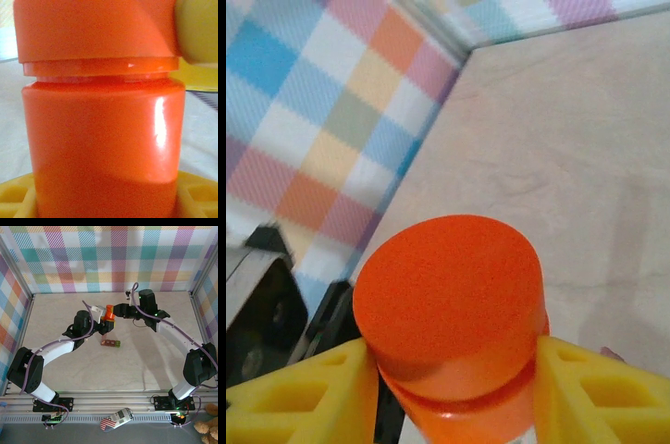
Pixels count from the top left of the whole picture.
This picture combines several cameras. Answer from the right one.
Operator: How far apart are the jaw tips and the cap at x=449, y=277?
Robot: 2 cm.
